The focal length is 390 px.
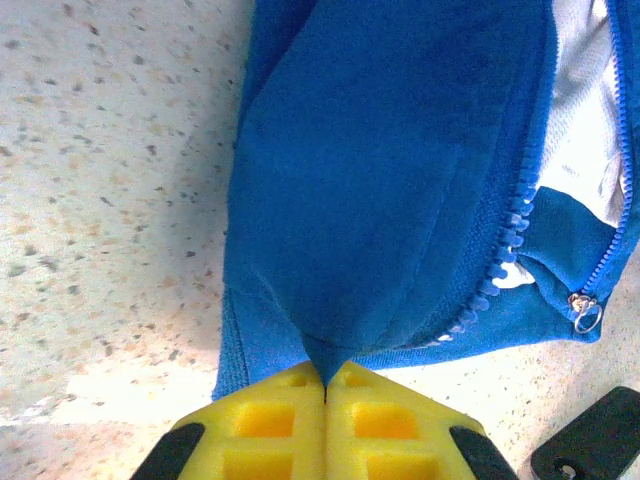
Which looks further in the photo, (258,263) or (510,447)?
(510,447)

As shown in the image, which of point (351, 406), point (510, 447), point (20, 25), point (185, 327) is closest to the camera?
point (351, 406)

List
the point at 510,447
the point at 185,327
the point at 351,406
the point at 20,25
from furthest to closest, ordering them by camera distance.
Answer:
1. the point at 510,447
2. the point at 185,327
3. the point at 20,25
4. the point at 351,406

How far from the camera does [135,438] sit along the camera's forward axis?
5.05 inches

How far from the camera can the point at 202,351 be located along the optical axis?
5.39 inches

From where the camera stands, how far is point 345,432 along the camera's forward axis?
0.204ft

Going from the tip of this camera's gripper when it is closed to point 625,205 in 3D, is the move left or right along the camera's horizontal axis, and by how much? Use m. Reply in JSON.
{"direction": "right", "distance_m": 0.169}

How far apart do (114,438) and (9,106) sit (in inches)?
4.06

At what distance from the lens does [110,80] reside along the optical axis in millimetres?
112

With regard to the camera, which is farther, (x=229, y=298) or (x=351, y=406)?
(x=229, y=298)

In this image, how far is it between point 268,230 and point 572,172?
182 mm

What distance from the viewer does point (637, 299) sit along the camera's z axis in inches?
13.60

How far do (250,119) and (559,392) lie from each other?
30.0 cm

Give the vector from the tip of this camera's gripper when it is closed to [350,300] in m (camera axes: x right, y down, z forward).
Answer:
(0.006, -0.019, 0.002)

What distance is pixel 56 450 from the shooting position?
11.6 centimetres

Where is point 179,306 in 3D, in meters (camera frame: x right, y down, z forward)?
(-0.047, 0.023, 0.131)

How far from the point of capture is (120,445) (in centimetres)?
12.6

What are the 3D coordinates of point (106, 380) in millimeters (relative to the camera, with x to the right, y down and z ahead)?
(-67, 44, 121)

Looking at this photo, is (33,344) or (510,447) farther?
(510,447)

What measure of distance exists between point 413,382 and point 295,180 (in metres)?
0.137

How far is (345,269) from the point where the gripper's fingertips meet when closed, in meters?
0.028

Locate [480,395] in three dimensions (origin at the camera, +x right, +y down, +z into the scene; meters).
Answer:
(0.096, 0.094, 0.232)

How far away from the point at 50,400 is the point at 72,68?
0.096 meters

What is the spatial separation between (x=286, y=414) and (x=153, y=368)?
0.249 ft

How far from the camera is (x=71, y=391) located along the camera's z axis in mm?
117

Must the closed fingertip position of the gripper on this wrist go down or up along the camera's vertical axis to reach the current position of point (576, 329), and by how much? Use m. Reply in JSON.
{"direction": "down", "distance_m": 0.026}

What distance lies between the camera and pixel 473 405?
0.229 m
